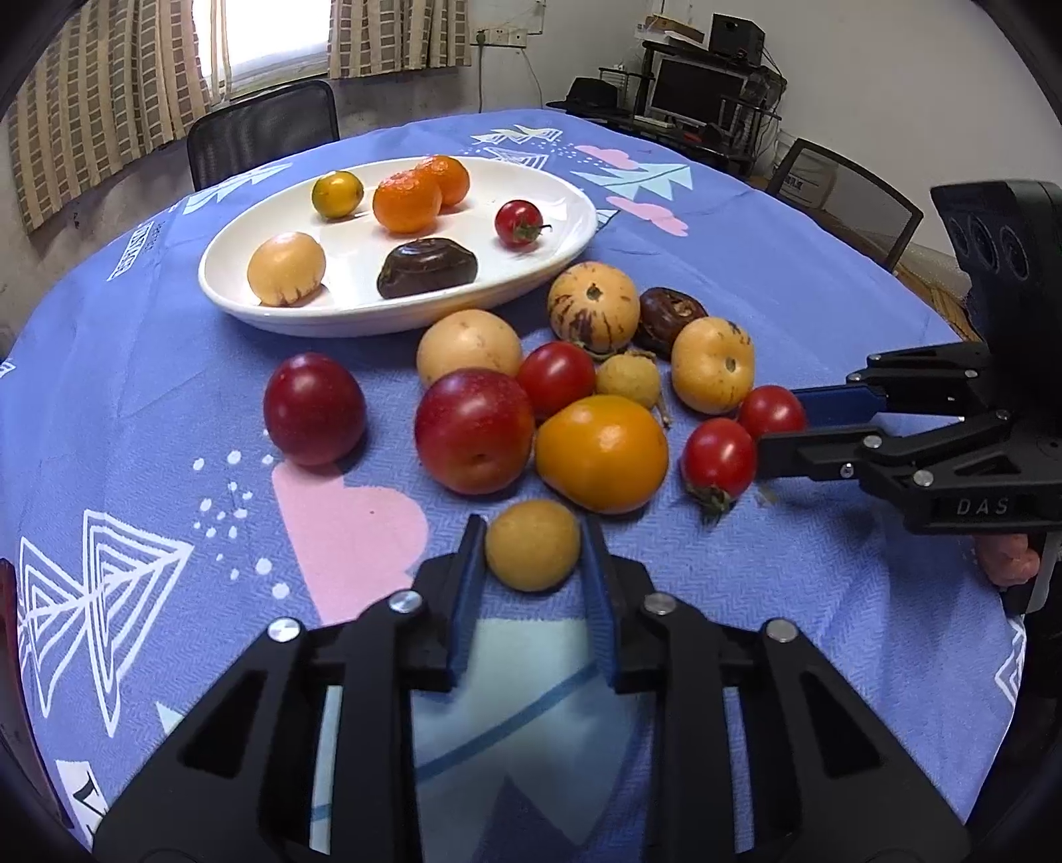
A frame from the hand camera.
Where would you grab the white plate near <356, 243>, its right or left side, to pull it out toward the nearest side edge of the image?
left

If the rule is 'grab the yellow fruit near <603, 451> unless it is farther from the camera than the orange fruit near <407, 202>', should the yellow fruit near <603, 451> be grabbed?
yes

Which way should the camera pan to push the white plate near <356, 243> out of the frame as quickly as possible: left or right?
right

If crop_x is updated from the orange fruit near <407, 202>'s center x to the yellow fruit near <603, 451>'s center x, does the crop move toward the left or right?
right

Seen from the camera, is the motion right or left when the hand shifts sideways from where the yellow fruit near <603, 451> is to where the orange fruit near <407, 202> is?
left

